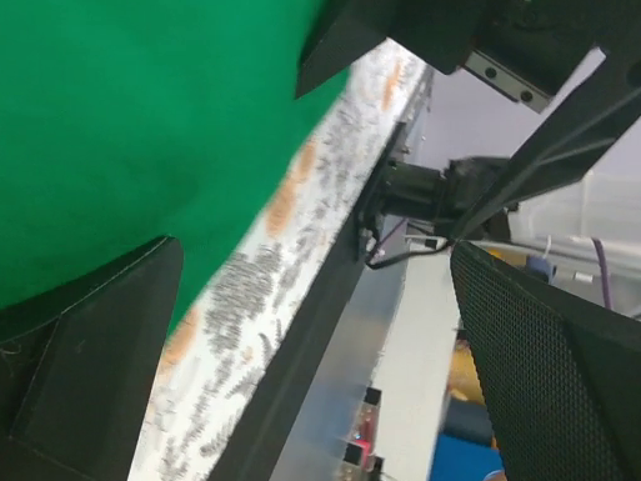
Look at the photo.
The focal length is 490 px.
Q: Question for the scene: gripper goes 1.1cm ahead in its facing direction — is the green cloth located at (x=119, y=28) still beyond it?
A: Yes.
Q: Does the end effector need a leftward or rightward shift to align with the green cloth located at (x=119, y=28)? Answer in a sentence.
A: Horizontally, the green cloth located at (x=119, y=28) is offset from the gripper to the left.
